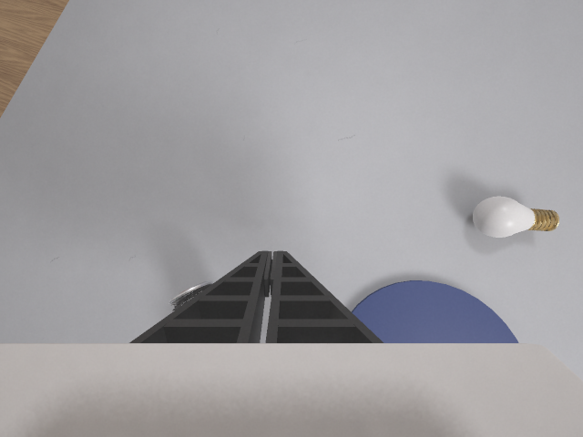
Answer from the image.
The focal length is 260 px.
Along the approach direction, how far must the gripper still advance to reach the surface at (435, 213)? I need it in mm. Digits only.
25
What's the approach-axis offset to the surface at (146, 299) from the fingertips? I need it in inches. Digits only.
0.6
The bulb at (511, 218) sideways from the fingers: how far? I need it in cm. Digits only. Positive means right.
12.3
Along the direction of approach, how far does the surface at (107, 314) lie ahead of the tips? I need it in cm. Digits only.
1.2
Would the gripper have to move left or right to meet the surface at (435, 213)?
right
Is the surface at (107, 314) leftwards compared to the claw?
Yep
